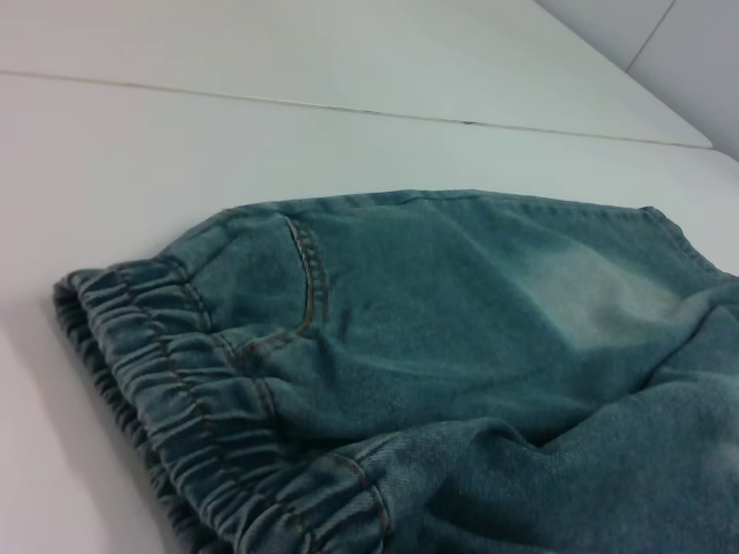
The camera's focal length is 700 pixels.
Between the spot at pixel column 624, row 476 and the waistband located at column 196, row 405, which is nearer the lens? waistband located at column 196, row 405
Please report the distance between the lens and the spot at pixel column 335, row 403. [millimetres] 243
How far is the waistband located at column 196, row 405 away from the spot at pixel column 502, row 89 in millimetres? 553
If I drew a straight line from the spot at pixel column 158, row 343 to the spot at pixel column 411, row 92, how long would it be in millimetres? 403
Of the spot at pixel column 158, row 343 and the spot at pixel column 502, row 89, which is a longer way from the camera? spot at pixel column 502, row 89
